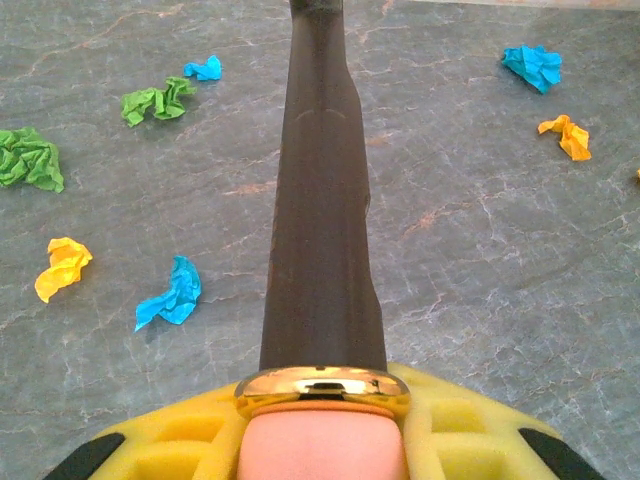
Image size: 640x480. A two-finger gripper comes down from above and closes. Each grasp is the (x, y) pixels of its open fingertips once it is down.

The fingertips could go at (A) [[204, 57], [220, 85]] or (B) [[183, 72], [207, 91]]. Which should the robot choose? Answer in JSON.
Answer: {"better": "A", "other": "slips"}

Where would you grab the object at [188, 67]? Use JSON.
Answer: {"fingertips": [[172, 80], [228, 60]]}

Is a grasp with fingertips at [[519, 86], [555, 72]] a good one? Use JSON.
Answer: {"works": true}

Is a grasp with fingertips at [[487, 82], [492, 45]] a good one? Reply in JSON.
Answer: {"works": false, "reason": "misses"}

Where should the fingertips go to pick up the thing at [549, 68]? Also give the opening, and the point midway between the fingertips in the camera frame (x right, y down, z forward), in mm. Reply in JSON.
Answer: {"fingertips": [[500, 68], [562, 83]], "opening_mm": 73, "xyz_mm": [252, -193, 455]}

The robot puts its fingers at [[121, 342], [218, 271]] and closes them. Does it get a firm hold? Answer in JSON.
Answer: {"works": true}

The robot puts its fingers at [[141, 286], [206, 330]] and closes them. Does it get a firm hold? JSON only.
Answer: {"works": true}

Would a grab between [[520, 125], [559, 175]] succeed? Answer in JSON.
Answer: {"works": false, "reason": "misses"}

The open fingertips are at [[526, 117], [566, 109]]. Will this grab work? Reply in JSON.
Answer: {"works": false, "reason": "misses"}

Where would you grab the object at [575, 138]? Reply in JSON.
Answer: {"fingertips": [[540, 112], [598, 171]]}

